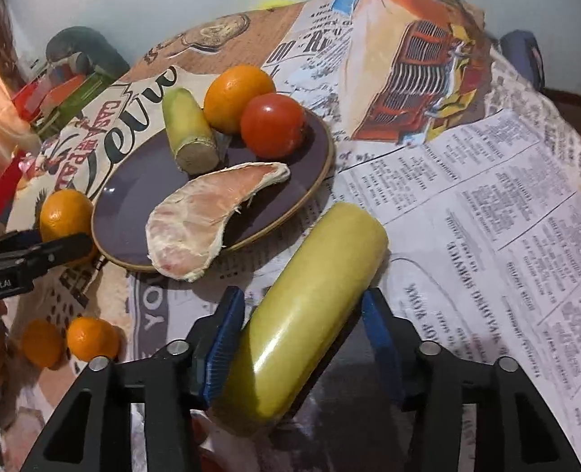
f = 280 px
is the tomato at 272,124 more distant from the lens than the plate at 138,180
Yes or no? no
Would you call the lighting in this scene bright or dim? Dim
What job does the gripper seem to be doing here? Picking up or placing produce
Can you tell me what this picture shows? A black gripper is around a long yellow-green item on a patterned cloth, near a dark plate holding several produce-like items.
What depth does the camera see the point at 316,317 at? 10.4 cm
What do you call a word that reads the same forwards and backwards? A palindrome
